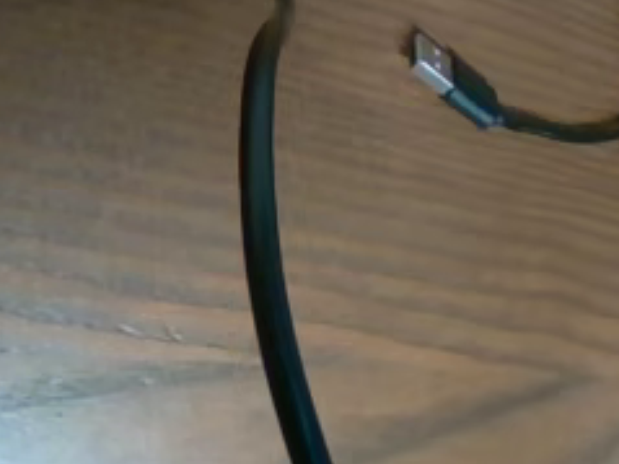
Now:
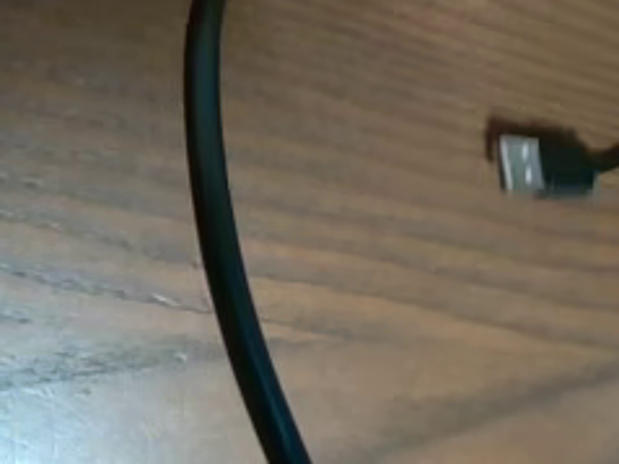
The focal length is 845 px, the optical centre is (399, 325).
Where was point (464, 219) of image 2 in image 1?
[401, 251]
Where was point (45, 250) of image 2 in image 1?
[20, 287]
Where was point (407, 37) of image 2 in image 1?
[339, 92]
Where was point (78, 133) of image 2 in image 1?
[49, 183]
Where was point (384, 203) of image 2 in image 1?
[326, 239]
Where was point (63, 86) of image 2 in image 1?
[34, 143]
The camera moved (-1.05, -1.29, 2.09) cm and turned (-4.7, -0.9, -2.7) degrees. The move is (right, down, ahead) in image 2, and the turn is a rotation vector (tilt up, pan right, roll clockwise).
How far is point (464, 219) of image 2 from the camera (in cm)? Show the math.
Same point in image 1: (401, 251)
Lens distortion: small
Corrected for the turn = (401, 251) rotated by (4.7, 0.9, 2.7) degrees = (420, 181)
Shift in x = 420 - 464 = -44 px
Pixels from centre = 420 - 399 = 21 px
Depth = (focal length * move right - pixels from centre * move ahead) / shift = (845 * (-1.05) - 21 * 2.09) / (-44) = (-887.25 - 43.89) / (-44) = -931.14 / (-44) = 21.2 cm
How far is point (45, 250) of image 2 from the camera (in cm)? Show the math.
Same point in image 1: (20, 287)
Lens distortion: small
Corrected for the turn = (20, 287) rotated by (4.7, 0.9, 2.7) degrees = (37, 200)
Shift in y = 200 - 250 = -50 px
Pixels from centre = 200 - 325 = -125 px
Depth = (focal length * move down - pixels from centre * move ahead) / shift = (845 * (-1.29) - (-125) * 2.09) / (-50) = (-1090.05 - (-261.25)) / (-50) = -828.8 / (-50) = 16.6 cm
